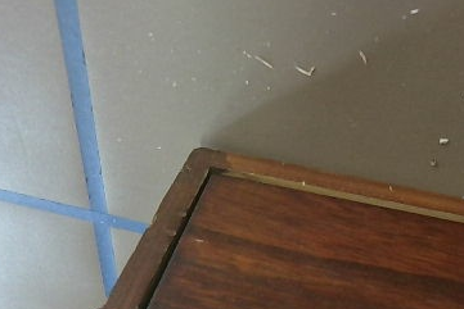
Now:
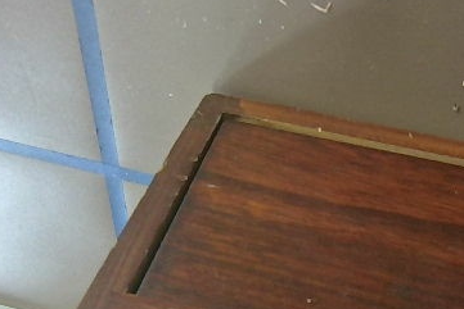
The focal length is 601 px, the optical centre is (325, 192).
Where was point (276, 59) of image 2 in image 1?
[262, 117]
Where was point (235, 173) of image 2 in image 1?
[223, 228]
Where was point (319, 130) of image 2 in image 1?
[303, 183]
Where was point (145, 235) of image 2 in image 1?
[136, 292]
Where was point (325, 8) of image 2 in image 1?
[309, 71]
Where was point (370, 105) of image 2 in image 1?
[352, 160]
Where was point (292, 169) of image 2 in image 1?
[277, 224]
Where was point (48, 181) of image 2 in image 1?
[36, 227]
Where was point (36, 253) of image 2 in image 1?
[22, 295]
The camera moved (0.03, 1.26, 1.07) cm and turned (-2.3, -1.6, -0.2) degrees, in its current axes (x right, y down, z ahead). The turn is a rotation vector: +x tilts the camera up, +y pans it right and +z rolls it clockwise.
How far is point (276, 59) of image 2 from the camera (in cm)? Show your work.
In image 1: (262, 117)
Lens distortion: small
Corrected for the turn = (262, 117) rotated by (2.3, 1.6, 0.2) degrees = (279, 92)
Shift in y = 92 - 59 = 33 px
Pixels from centre = 92 - 192 = -100 px
Depth = (focal length × move down - pixels from centre × move ahead) / shift = (601 × 1.26 - (-100) × 1.07) / 33 = (757.26 - (-107)) / 33 = 864.26 / 33 = 26.2 cm
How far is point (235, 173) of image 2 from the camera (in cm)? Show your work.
In image 1: (223, 228)
Lens distortion: small
Corrected for the turn = (223, 228) rotated by (2.3, 1.6, 0.2) degrees = (240, 203)
Shift in y = 203 - 173 = 30 px
Pixels from centre = 203 - 192 = 11 px
Depth = (focal length × move down - pixels from centre × move ahead) / shift = (601 × 1.26 - 11 × 1.07) / 30 = (757.26 - 11.77) / 30 = 745.49 / 30 = 24.8 cm
